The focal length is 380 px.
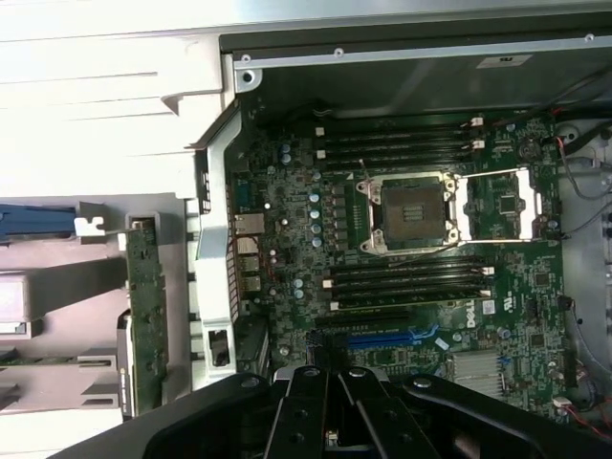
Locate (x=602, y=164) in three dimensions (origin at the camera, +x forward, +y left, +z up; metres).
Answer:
(0.365, -0.292, 0.068)

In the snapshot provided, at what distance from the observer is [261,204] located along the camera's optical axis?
0.348 meters

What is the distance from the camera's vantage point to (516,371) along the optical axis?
14.09 inches

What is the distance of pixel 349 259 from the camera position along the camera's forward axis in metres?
0.352

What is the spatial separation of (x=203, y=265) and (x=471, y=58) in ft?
0.662

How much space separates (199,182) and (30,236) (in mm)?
167

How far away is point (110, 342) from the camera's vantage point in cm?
36.4

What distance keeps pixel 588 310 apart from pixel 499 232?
4.98 inches

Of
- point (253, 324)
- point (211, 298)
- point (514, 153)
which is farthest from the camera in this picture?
point (514, 153)

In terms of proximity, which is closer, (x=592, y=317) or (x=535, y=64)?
(x=535, y=64)

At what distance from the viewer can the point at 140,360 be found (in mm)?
299

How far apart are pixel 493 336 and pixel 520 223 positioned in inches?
4.57

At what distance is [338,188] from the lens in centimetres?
34.5

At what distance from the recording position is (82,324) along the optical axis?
1.190ft

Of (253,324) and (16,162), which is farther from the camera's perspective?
(16,162)

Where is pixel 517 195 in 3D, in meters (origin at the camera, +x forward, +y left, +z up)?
(0.318, -0.181, 0.033)

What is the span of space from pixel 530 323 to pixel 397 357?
0.432ft

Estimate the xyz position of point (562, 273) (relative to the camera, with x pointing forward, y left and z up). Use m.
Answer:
(0.357, -0.247, -0.037)

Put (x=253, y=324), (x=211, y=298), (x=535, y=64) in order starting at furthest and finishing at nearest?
(x=253, y=324) → (x=535, y=64) → (x=211, y=298)

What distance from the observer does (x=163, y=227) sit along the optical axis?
0.353 metres

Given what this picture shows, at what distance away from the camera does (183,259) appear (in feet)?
1.196

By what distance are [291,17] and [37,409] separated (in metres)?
0.455

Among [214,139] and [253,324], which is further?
[253,324]
